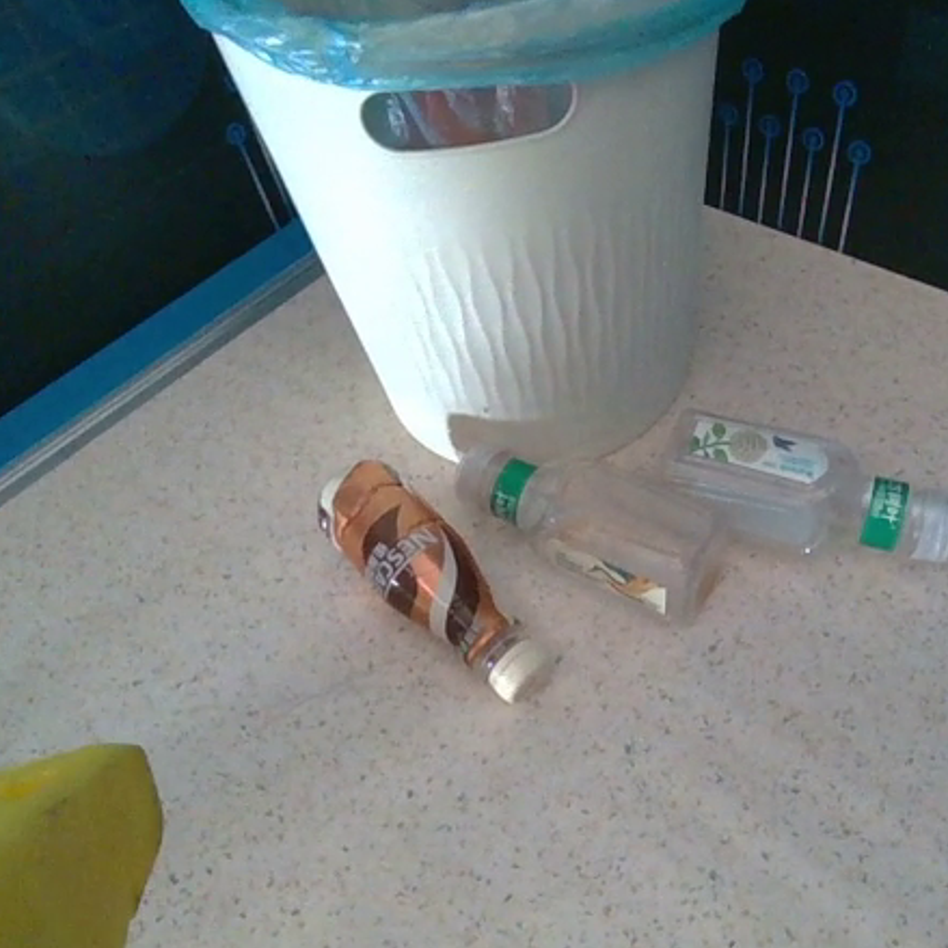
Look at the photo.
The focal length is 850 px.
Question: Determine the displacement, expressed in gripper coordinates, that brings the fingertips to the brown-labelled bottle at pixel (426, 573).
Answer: 7.6 cm to the left, 17.8 cm down, 31.6 cm forward

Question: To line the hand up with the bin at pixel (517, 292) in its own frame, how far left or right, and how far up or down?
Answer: 2.6 cm to the left, 3.6 cm down

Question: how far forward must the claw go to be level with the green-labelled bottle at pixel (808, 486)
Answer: 34.2 cm

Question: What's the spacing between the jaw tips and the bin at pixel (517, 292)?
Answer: 36.1 cm

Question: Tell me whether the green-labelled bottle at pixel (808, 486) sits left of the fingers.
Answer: no

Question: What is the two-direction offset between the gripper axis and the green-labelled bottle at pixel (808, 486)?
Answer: 13.1 cm to the right, 13.8 cm down

